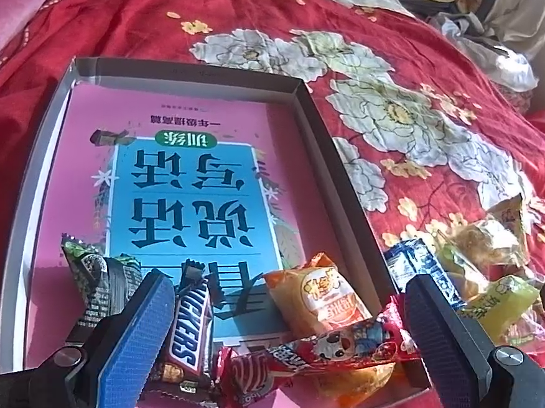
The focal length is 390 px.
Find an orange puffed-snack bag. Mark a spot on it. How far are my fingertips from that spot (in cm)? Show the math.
Where the fingertips would meet: at (292, 277), depth ~ 13.1 cm
Orange puffed-snack bag: at (320, 293), depth ~ 21.6 cm
Ahead = object depth - fingertip depth = 21.6 - 13.1 = 8.5 cm
Right of the fingertips ~ 1.6 cm
Down from the fingertips ~ 3.2 cm
Total distance = sqrt(ahead**2 + right**2 + down**2) = sqrt(8.5**2 + 1.6**2 + 3.2**2) = 9.2 cm
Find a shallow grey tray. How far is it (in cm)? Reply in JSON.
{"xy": [338, 180], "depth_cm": 30.0}
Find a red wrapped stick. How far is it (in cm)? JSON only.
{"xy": [338, 349], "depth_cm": 16.9}
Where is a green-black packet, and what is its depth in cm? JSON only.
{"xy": [96, 287], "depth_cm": 16.7}
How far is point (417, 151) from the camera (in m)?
0.387
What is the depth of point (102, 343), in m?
0.078
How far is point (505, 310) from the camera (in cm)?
24.6
